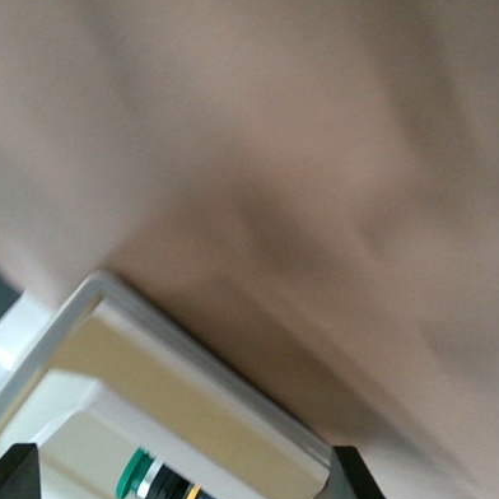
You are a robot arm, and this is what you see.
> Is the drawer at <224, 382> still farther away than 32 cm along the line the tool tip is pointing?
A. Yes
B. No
B
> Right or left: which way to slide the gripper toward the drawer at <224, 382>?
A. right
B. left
A
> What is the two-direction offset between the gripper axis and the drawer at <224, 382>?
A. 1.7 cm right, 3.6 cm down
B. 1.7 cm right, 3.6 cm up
A
